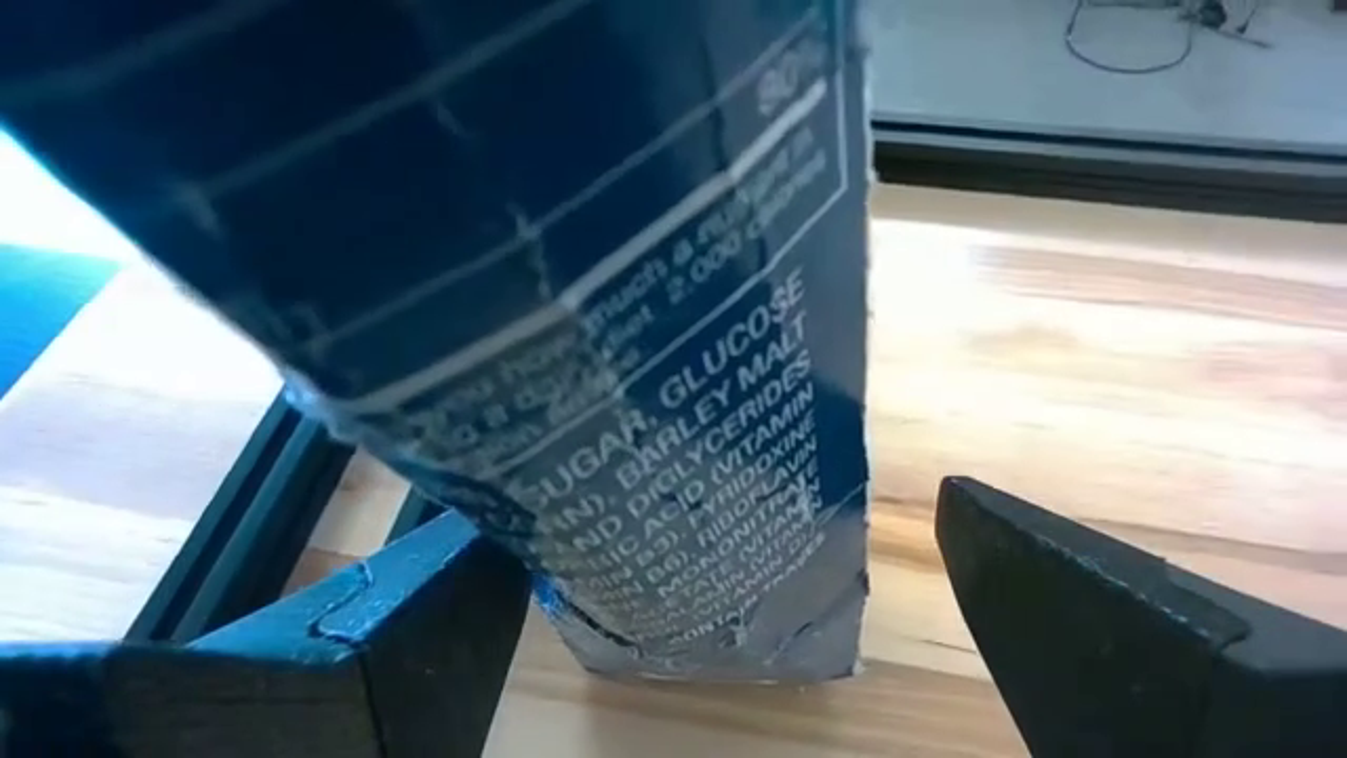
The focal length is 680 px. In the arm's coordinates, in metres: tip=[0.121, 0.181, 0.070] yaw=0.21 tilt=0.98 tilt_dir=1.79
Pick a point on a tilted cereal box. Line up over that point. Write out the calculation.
Tilted cereal box: pixel (613, 316)
Going straight down, the gripper lands at: (742, 504)
Offset right in the image ≈ -0.015 m
Offset up in the image ≈ -0.011 m (as if seen from straight overhead; perspective puts the point's pixel above the landing spot)
Image right, in the arm's axes = (cos(yaw), sin(yaw)) = (cos(0.21), sin(0.21)) = (0.978, 0.208)
Image up, in the arm's axes = (-sin(yaw), cos(yaw)) = (-0.208, 0.978)
Move = offset right × image right + offset up × image up = -0.015 × (0.978, 0.208) + (-0.011) × (-0.208, 0.978) = (-0.012, -0.014) m
New position = tip + move = (0.121, 0.181) + (-0.012, -0.014) = (0.109, 0.167) m
Length of the move = √((-0.012)² + (-0.014)²) = 0.018 m
Lined up already (within 0.02 m)? 0.018 < 0.02, so yes
